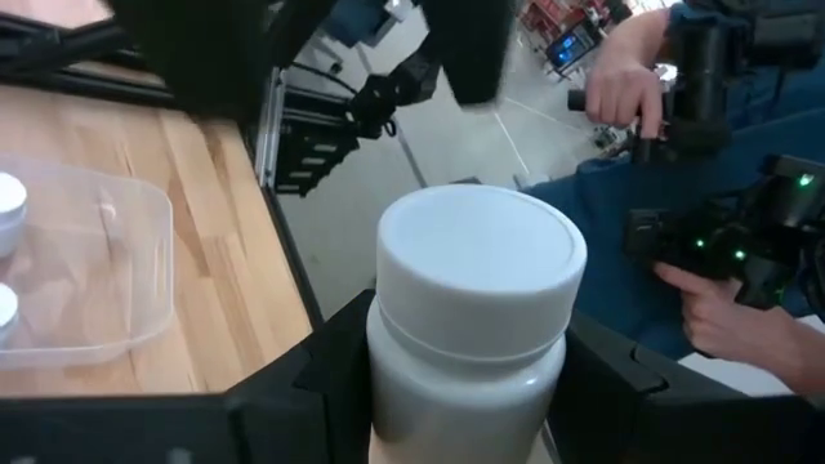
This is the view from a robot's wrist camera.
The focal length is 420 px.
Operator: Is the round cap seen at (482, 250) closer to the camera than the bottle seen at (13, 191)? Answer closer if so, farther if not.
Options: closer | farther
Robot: closer
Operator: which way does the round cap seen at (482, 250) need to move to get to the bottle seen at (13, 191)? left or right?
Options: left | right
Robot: left
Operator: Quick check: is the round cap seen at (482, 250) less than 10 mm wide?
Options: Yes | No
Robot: No
